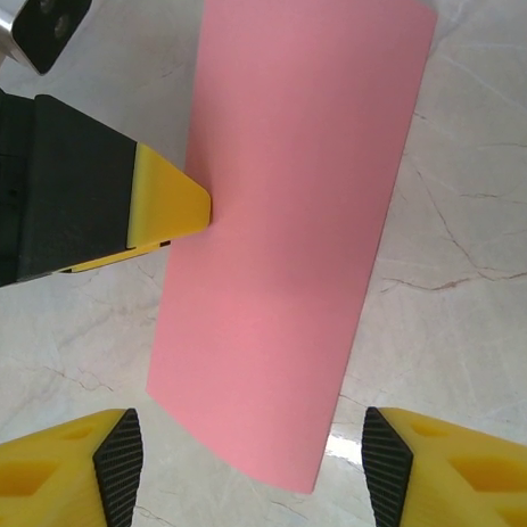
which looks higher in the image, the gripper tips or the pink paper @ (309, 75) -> The pink paper @ (309, 75)
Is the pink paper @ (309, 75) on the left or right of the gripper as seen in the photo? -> Right
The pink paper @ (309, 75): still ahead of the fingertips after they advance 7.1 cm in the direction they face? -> Yes
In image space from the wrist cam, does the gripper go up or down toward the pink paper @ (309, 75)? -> Up
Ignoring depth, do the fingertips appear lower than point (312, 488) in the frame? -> No
